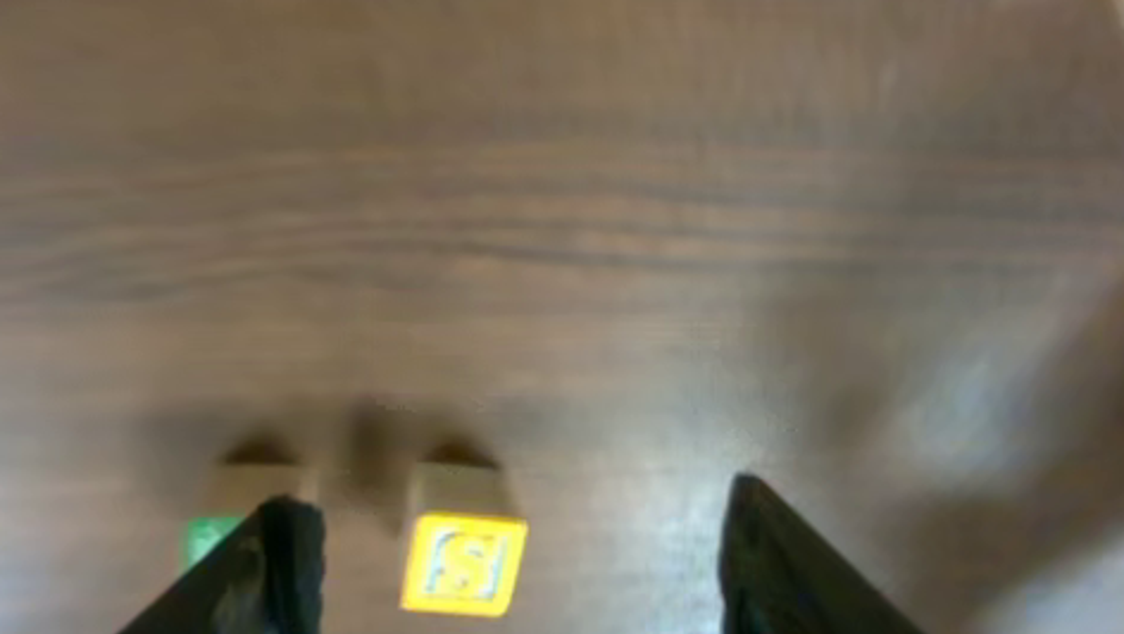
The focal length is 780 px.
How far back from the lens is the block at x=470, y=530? 21.6 cm
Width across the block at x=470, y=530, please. 3.2 cm
